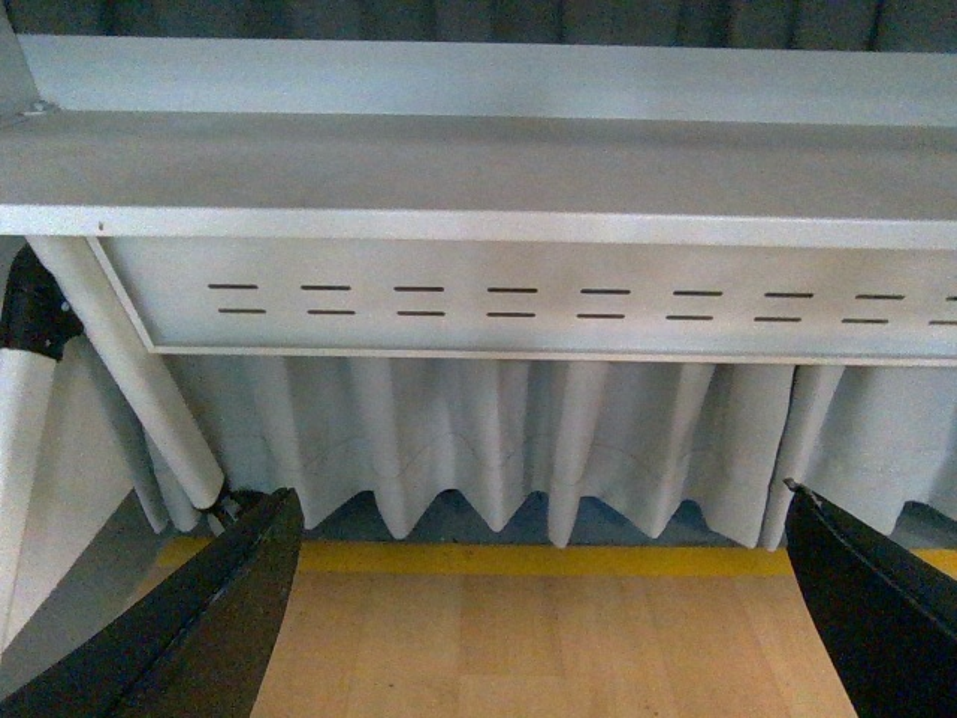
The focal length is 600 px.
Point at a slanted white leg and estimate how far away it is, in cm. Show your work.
Pixel: (136, 376)
Edge pixels: (113, 375), (153, 350)
Apparent size = √((153 − 113)² + (375 − 350)²) = 47 px
Physical size ≈ 4.0 cm
Depth = focal length × physical size ÷ apparent size = 600 × 4.0 ÷ 47 = 51.1 cm
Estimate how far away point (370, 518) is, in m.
0.84
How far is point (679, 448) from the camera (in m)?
0.73
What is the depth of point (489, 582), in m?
0.77
